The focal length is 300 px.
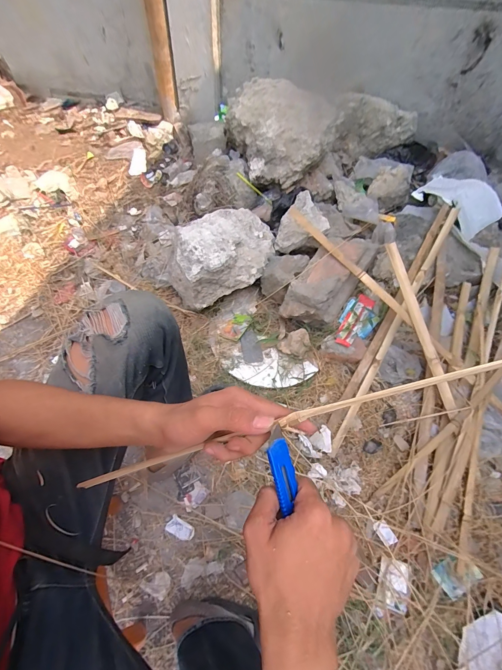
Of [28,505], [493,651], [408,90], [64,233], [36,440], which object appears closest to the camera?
[36,440]

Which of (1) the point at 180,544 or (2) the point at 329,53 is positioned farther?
(2) the point at 329,53

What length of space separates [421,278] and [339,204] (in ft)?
1.30

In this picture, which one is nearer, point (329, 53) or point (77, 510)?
point (77, 510)

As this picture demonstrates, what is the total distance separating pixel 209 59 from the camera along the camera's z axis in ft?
4.21

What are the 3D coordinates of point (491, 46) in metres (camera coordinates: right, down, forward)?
(0.733, -0.875, 1.105)

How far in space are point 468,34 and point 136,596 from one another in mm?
1835

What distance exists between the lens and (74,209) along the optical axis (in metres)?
1.13

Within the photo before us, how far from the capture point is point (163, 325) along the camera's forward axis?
41.5cm

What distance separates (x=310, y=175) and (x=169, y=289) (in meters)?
0.66

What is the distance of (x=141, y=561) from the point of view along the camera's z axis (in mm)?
634

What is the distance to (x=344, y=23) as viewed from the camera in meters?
1.17

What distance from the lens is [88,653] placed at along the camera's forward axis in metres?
0.30

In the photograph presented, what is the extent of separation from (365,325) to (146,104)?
4.687 ft

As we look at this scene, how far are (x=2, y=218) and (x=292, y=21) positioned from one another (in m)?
1.26

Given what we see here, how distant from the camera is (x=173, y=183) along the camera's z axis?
1268 millimetres

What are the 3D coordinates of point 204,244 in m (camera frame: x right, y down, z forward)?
(-0.135, -0.243, 0.852)

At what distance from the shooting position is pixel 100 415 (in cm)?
29.6

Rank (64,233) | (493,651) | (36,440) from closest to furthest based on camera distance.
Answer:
1. (36,440)
2. (493,651)
3. (64,233)

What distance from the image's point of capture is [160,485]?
73.2cm

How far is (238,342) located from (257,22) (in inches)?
45.81

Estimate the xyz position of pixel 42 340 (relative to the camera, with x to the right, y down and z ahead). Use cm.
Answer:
(-65.9, 2.2, 88.2)
